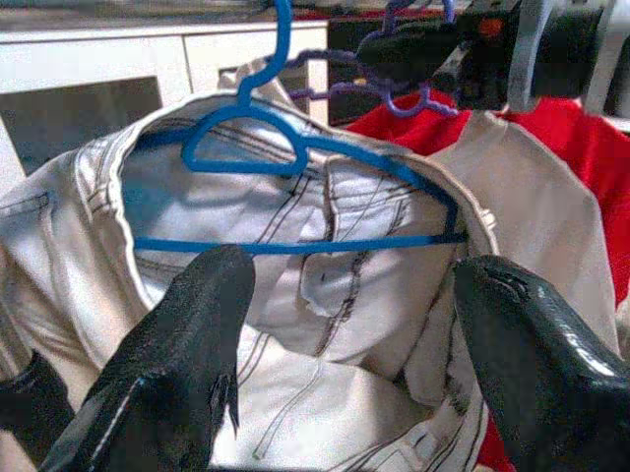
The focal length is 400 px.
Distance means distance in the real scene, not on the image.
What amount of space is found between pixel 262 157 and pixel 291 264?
70mm

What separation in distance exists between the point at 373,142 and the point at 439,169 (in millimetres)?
44

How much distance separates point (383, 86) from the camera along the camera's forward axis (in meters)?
0.25

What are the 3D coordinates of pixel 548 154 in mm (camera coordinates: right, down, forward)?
(162, -56, 281)

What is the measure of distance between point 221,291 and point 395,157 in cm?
19.1

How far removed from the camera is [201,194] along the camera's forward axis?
242mm

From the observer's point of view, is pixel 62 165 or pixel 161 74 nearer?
pixel 62 165

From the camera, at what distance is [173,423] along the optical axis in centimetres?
6.2

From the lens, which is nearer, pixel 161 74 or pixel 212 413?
pixel 212 413

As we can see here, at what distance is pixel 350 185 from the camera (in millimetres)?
252

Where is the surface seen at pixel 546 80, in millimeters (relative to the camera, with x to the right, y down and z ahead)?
(119, -81, 208)

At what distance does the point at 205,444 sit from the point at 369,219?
0.20 m

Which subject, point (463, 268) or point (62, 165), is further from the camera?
point (62, 165)

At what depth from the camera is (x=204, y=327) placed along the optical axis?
69 mm

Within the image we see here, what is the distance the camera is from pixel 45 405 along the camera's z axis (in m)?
0.19

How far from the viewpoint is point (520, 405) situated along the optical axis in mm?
70

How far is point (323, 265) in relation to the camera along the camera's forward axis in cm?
26.2
